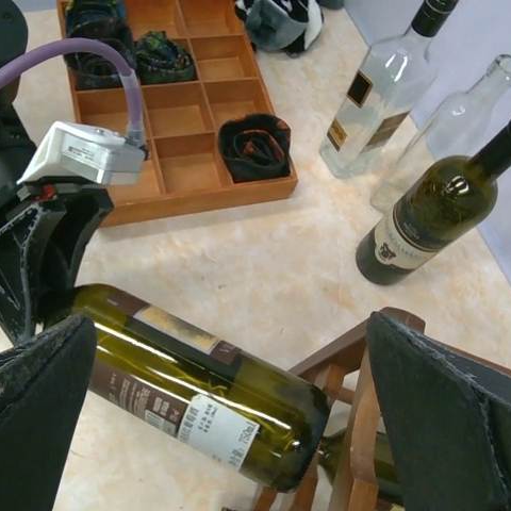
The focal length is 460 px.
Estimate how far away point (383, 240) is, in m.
0.537
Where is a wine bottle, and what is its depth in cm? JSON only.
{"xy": [232, 405], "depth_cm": 28.8}
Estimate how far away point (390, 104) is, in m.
0.533
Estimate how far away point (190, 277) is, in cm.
56.9
